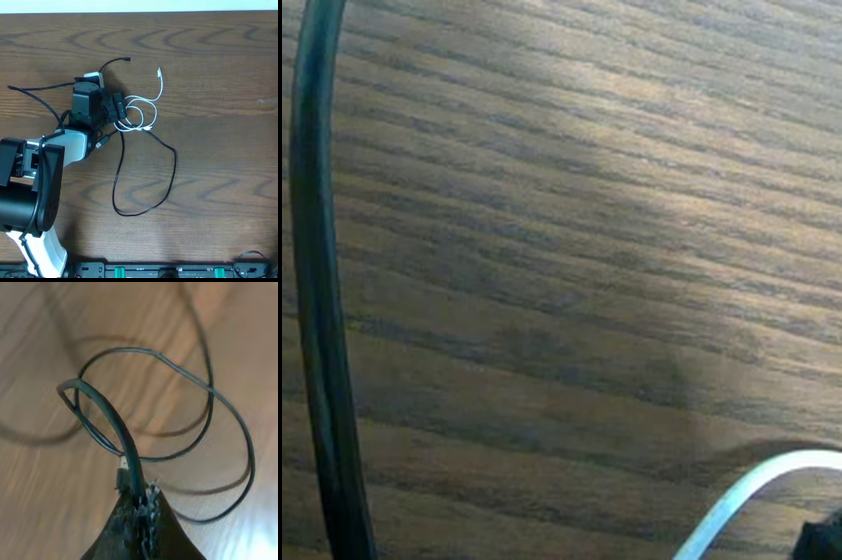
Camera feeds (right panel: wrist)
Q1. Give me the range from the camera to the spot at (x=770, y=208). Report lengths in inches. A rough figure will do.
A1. 6 in.

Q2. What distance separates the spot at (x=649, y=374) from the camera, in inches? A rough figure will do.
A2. 5 in.

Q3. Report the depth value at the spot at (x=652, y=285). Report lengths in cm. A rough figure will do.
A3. 14 cm.

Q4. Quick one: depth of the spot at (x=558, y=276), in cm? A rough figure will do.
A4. 14 cm.

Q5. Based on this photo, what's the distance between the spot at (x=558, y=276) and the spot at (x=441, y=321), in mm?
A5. 24 mm.

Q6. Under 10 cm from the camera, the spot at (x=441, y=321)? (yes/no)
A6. No.

